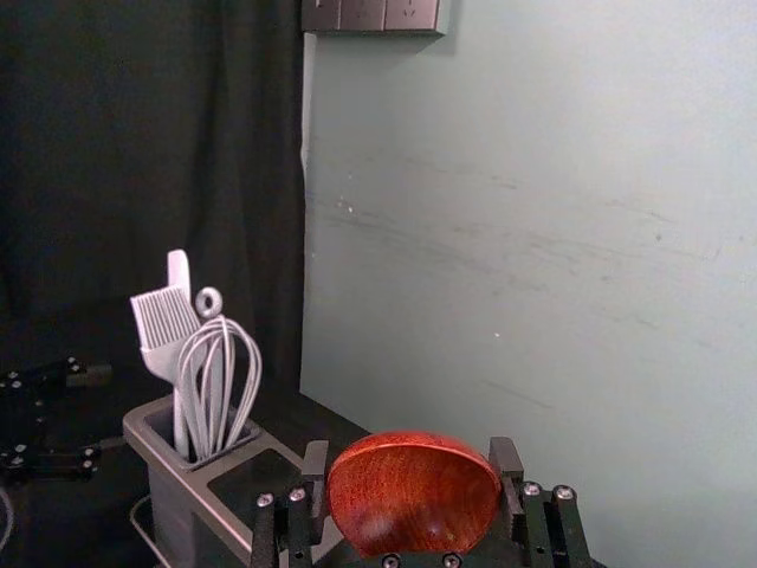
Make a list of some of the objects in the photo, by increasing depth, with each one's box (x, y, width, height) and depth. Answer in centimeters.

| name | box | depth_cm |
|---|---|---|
| gray utensil holder | [123, 396, 219, 172] | 24.2 |
| black curtain | [0, 0, 304, 386] | 72.5 |

